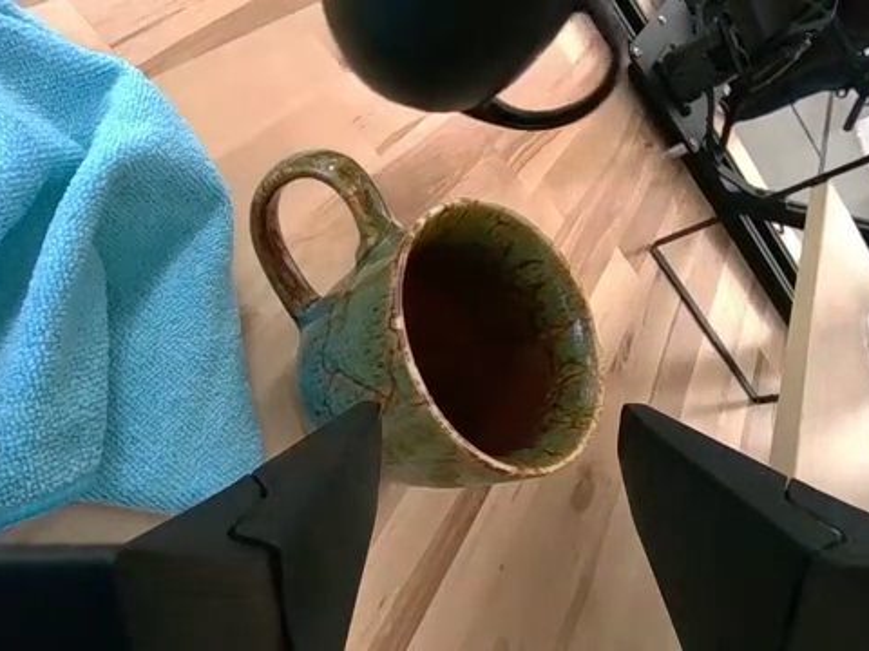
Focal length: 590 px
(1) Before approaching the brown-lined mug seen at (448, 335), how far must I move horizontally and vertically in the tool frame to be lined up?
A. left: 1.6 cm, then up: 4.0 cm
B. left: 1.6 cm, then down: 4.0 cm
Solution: B
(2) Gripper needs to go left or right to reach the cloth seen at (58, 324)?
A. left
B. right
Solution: A
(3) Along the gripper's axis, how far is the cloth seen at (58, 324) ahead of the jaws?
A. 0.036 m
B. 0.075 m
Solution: B
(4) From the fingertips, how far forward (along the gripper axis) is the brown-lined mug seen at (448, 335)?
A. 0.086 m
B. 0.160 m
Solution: B
